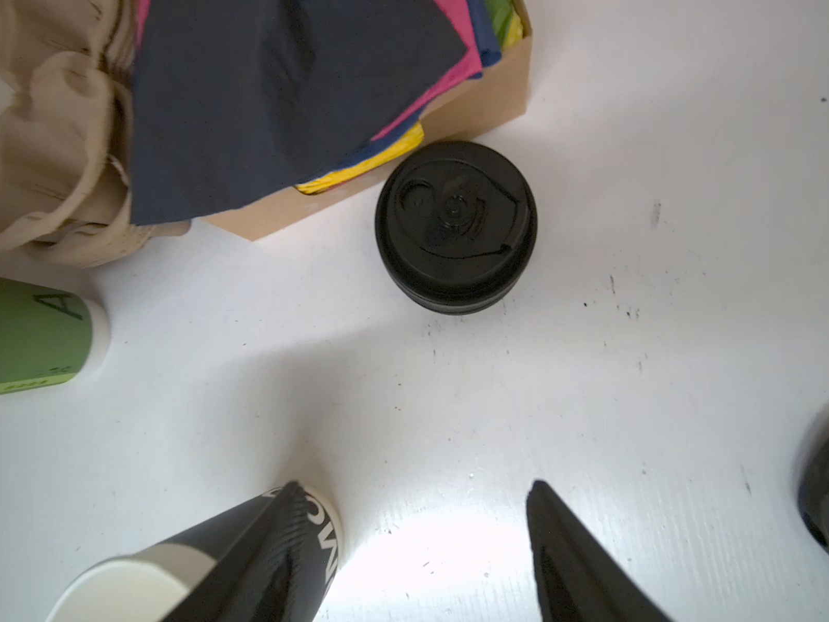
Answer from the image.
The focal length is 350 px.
Measured at the fingertips, my distance to the cup at column 122, row 587 is 0.116 meters.
The straight-line distance between the gripper tips and the green paper cups at column 8, row 334 is 0.283 meters.
